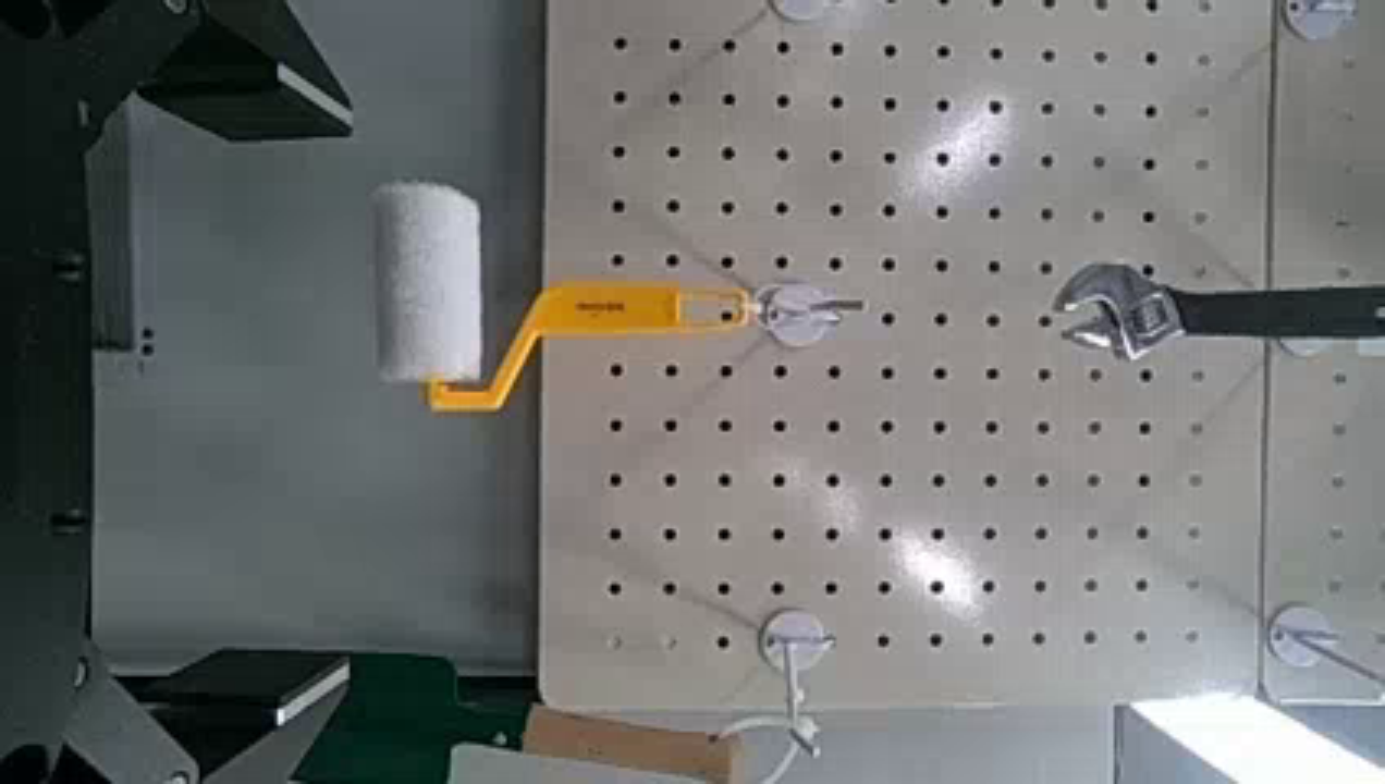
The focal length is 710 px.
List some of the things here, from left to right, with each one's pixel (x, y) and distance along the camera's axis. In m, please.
- yellow paint roller: [426, 233], 0.282 m
- white hook: [795, 315], 0.374 m
- white pegboard: [978, 504], 0.382 m
- white hook: [1301, 635], 0.390 m
- white pegboard: [1327, 413], 0.389 m

